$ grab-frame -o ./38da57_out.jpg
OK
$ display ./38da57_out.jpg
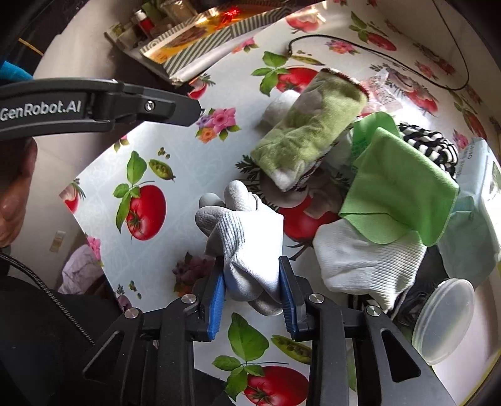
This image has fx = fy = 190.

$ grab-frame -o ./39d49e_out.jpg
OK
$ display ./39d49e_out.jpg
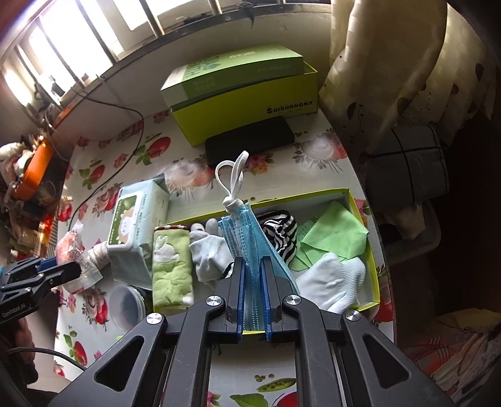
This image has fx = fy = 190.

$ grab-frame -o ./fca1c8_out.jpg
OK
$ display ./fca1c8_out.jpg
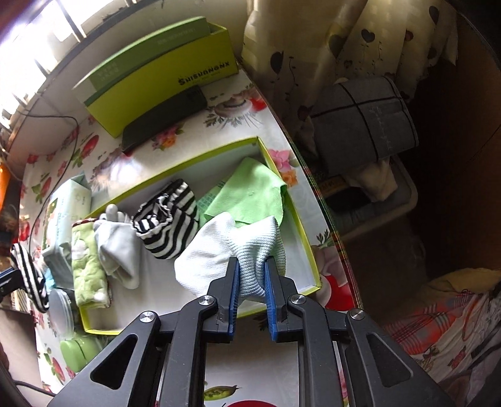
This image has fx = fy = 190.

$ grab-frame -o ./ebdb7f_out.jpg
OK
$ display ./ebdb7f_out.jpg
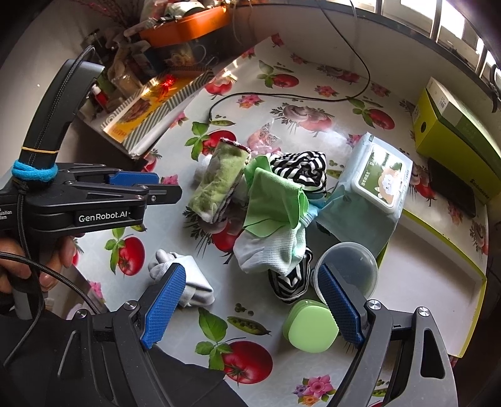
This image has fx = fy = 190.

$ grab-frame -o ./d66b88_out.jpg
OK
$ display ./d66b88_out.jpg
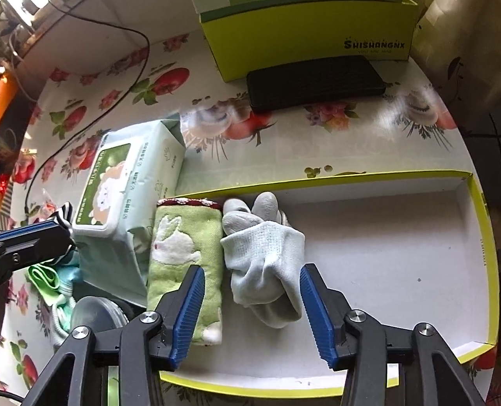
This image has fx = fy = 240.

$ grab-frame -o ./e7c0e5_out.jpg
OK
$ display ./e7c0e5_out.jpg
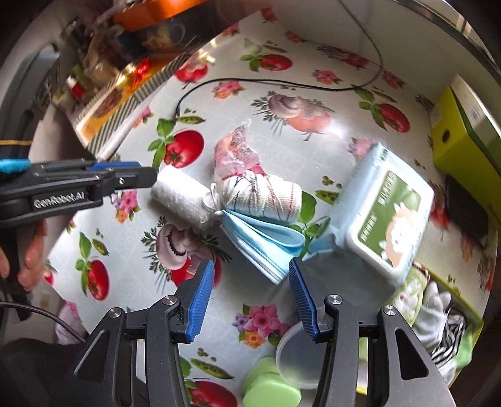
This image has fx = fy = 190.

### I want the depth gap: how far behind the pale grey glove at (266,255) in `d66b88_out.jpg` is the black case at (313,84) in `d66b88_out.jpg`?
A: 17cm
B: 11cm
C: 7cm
B

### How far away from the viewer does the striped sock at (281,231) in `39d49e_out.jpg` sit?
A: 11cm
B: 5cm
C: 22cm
C

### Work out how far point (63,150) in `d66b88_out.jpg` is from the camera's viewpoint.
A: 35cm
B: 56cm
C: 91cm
A

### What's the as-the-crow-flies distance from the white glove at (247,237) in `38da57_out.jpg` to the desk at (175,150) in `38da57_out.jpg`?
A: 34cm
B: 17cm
B

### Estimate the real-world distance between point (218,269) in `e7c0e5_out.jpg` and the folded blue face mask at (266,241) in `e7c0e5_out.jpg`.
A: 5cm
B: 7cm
B

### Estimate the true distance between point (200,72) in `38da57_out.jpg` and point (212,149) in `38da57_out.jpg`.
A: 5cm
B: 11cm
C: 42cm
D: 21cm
D

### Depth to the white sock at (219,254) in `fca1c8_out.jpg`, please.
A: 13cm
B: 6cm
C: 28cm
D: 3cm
A

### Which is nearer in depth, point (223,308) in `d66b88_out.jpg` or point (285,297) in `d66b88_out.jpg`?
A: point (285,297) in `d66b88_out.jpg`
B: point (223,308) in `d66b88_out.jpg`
A

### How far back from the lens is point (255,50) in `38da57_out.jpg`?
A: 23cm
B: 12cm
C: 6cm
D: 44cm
A

